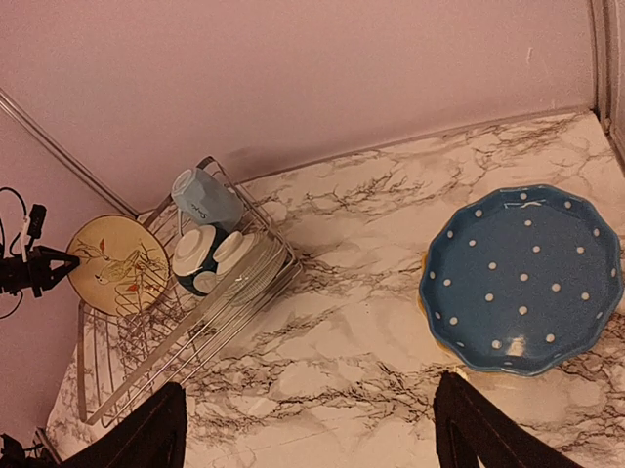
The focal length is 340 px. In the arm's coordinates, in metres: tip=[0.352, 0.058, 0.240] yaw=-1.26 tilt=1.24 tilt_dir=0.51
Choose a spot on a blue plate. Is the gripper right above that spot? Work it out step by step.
Blue plate: at (521, 290)
Going straight down, the gripper lands at: (435, 441)
Gap right in the image ≈ 0.109 m
Gap up in the image ≈ 0.107 m
Image right, in the arm's axes = (cos(yaw), sin(yaw)) = (cos(-1.26), sin(-1.26)) = (0.306, -0.952)
Image up, in the arm's axes = (-sin(yaw), cos(yaw)) = (0.952, 0.306)
Move = gap right × image right + gap up × image up = 0.109 × (0.306, -0.952) + 0.107 × (0.952, 0.306) = (0.135, -0.071) m
Target = tip + move = (0.352, 0.058) + (0.135, -0.071) = (0.487, -0.013) m
Length of the move = √(0.135² + (-0.071)²) = 0.153 m
Lined up (within 0.02 m)? 0.153 ≥ 0.02, so no
